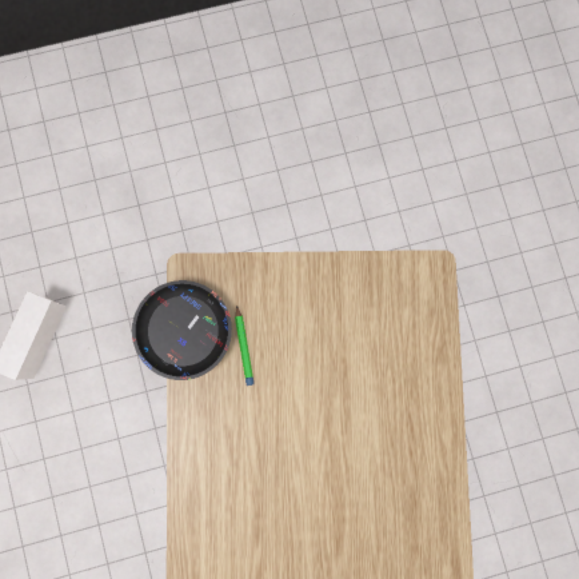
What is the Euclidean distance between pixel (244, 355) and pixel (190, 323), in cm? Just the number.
7.3
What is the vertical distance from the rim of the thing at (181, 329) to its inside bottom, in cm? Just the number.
2.2
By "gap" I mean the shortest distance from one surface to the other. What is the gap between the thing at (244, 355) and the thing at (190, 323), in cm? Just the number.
1.2
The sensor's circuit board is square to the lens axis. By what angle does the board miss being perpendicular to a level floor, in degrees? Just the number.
83
